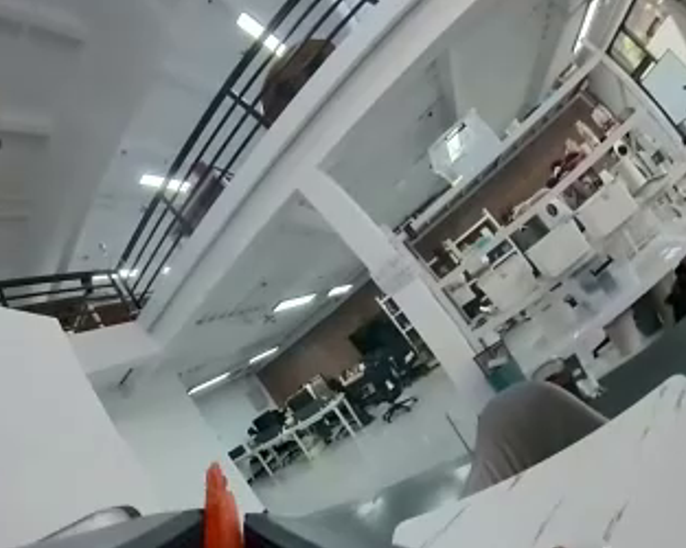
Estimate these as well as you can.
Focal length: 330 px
Operator: Who's farther from the camera here, point (115, 318) or point (382, 264)?
Robot: point (115, 318)
Operator: How much farther from the camera is point (12, 220) than point (364, 126) in feet?
Robot: Something like 3.6 feet.
Operator: Give me the range from the camera to point (325, 139). [feet]
Robot: 8.1 feet, roughly.
Operator: what depth is point (84, 154) at
[feet]
Robot: Point (84, 154) sits about 12.6 feet away.
Operator: the depth at point (16, 538) in feet?
Robot: 1.3 feet or so.
Operator: Tell me the distance between point (16, 538) and point (84, 154). [feet]
Robot: roughly 16.7 feet
Operator: Quick check: how far is point (115, 318) from point (364, 126) in feet?
Robot: approx 11.6 feet
Operator: Based on this photo, what's the distance between point (325, 139) and point (382, 264) in feet?
Robot: roughly 3.2 feet
